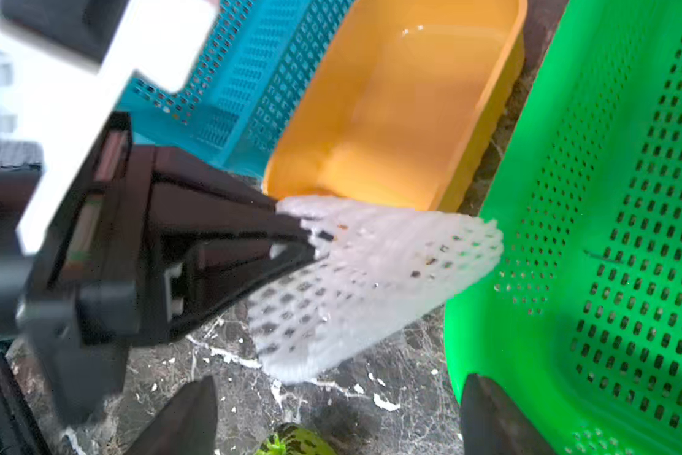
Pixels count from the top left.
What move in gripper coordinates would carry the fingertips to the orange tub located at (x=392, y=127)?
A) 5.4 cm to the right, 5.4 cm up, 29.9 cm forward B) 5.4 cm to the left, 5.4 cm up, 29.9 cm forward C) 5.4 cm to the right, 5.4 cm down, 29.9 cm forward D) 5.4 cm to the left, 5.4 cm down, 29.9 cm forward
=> C
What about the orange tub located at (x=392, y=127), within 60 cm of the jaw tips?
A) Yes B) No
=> A
